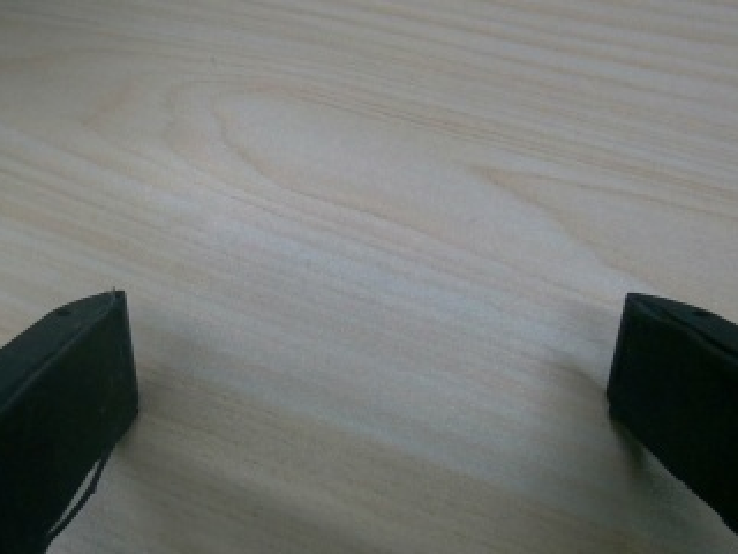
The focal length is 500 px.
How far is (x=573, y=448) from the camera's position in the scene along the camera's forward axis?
97 millimetres

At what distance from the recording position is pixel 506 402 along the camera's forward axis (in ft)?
0.33

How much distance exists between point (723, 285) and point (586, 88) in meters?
0.06

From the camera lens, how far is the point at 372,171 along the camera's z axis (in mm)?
124

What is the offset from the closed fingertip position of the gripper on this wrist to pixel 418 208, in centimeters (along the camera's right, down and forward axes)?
(1.2, -2.2, 0.7)

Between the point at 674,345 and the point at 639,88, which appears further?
the point at 639,88

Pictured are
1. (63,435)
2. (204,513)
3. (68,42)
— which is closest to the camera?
(63,435)

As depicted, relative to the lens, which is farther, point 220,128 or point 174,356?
point 220,128

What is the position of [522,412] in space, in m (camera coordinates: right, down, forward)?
(0.029, 0.026, 0.100)

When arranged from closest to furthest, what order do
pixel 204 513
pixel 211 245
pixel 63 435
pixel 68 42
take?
pixel 63 435
pixel 204 513
pixel 211 245
pixel 68 42

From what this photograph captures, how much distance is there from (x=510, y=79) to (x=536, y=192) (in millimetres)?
38

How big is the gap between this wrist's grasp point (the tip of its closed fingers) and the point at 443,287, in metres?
0.02

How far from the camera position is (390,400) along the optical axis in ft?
0.32

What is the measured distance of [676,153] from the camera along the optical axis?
0.436ft

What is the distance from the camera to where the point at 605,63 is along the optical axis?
0.482 feet

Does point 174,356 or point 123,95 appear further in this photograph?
point 123,95

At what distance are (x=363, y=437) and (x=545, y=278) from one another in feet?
0.17

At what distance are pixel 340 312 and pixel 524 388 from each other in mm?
40

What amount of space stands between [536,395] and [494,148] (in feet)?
0.20

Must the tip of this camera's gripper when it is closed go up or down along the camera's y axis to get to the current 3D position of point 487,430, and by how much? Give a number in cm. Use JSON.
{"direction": "down", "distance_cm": 2.3}

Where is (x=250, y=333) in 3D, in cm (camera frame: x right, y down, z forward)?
(-2.5, 1.2, 10.2)

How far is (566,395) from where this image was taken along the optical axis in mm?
102

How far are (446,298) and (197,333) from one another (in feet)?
0.17

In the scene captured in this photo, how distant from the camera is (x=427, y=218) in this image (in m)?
0.12

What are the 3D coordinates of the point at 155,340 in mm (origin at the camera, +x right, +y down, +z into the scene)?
(-44, 13, 100)

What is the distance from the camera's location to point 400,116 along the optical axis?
0.13 metres

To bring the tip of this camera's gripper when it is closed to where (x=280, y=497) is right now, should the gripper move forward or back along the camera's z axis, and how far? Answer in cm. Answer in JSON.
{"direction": "back", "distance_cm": 2.4}
